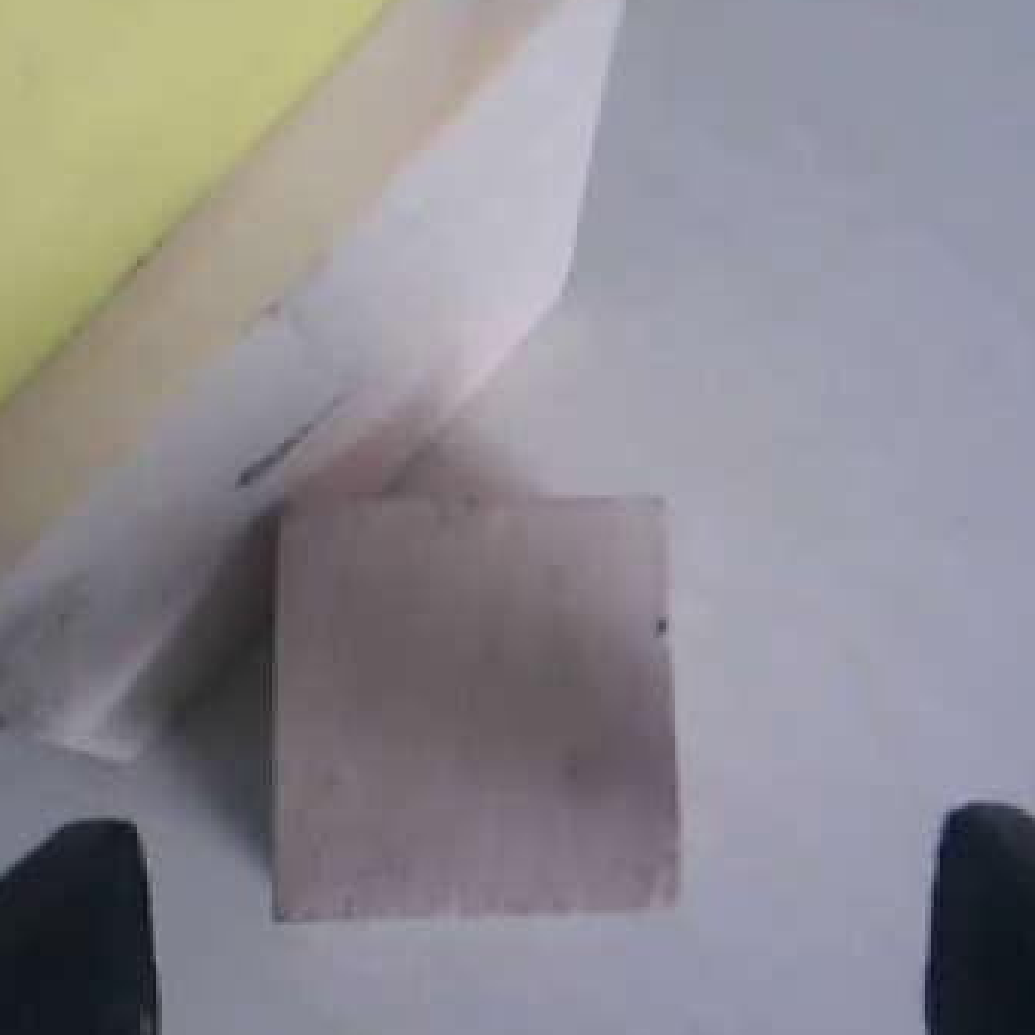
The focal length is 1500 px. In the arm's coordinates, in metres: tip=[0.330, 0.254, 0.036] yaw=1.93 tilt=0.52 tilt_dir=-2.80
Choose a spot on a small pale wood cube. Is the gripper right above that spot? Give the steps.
Small pale wood cube: at (477, 740)
Going straight down, the gripper lands at: (533, 905)
Offset right in the image ≈ -0.005 m
Offset up in the image ≈ 0.015 m
Image right, in the arm's axes = (cos(yaw), sin(yaw)) = (cos(1.93), sin(1.93)) = (-0.352, 0.936)
Image up, in the arm's axes = (-sin(yaw), cos(yaw)) = (-0.936, -0.352)
Move = offset right × image right + offset up × image up = -0.005 × (-0.352, 0.936) + 0.015 × (-0.936, -0.352) = (-0.012, -0.010) m
Target = tip + move = (0.330, 0.254) + (-0.012, -0.010) = (0.318, 0.244) m
Distance to move = √((-0.012)² + (-0.010)²) = 0.016 m
Lined up (within 0.02 m)? 0.016 < 0.02, so yes
